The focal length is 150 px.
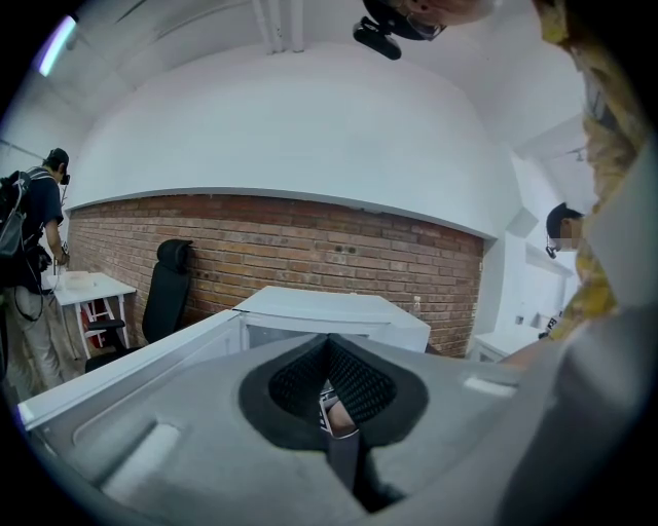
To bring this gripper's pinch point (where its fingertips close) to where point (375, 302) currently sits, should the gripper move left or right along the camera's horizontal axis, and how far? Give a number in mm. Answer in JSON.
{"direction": "right", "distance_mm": 147}

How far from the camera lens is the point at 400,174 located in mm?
714

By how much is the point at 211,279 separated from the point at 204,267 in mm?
88

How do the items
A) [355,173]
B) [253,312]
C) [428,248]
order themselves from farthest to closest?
[428,248] → [355,173] → [253,312]

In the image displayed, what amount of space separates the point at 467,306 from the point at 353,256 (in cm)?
98.5

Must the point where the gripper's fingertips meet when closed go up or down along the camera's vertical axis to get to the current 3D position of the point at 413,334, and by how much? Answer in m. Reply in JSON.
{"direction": "down", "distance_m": 0.115}

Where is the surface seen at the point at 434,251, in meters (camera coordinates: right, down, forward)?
(0.671, -0.063, 0.884)

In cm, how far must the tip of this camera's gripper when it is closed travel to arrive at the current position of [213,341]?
23.8

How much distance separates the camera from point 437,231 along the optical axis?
88.5 cm

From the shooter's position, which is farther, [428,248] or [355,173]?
[428,248]

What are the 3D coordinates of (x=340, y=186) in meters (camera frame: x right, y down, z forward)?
(0.054, -0.353, 0.691)

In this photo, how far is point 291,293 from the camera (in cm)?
50.7

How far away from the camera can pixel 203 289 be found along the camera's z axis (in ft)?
2.543

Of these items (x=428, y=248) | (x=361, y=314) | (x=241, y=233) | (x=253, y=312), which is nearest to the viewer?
(x=253, y=312)

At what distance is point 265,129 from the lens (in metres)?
0.650

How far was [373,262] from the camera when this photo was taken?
0.851 m

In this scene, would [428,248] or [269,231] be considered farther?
[428,248]

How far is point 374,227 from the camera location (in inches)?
33.45

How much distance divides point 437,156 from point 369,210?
577mm

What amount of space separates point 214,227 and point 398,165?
1.085 metres

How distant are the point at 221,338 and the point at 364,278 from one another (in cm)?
73.0

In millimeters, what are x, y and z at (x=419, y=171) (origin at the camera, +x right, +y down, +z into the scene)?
(505, -503, 724)

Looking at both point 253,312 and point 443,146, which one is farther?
point 443,146

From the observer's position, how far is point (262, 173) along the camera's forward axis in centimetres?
65.9

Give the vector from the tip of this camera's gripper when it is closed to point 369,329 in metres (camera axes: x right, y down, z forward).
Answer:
(0.085, 0.106, 0.227)

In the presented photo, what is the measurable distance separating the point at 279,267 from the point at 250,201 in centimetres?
41.0

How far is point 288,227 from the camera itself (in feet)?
2.658
